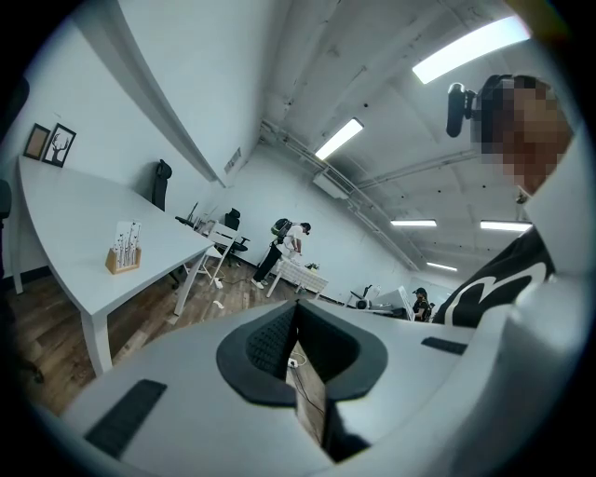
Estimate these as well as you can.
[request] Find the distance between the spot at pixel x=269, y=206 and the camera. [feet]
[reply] 10.6 feet
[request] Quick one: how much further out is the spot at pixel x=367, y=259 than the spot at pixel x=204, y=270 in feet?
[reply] 8.3 feet
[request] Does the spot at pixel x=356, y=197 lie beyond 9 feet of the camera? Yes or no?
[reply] Yes
